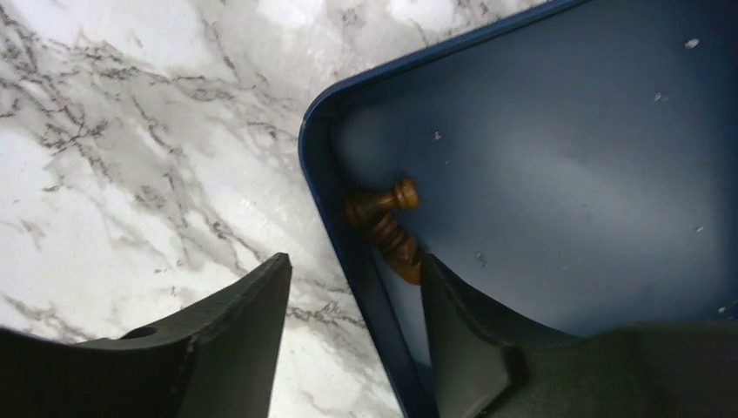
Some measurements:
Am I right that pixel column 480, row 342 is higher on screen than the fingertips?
no
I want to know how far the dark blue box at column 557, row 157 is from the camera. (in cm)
16.6 cm
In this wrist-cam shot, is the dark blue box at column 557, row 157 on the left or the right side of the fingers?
right
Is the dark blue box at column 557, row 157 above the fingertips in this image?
yes
